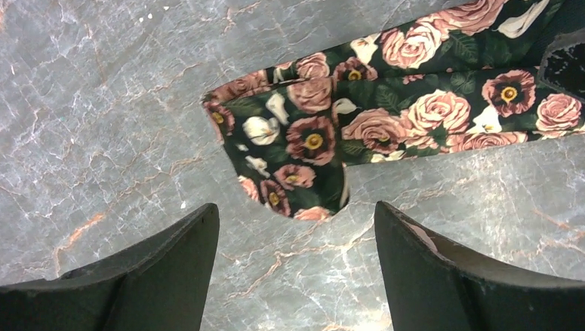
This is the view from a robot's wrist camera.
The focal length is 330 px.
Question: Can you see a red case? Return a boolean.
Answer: False

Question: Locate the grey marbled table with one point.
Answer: (87, 101)

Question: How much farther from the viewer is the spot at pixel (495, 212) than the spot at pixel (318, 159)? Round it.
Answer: ~4 cm

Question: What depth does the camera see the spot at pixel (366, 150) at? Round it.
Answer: ~19 cm

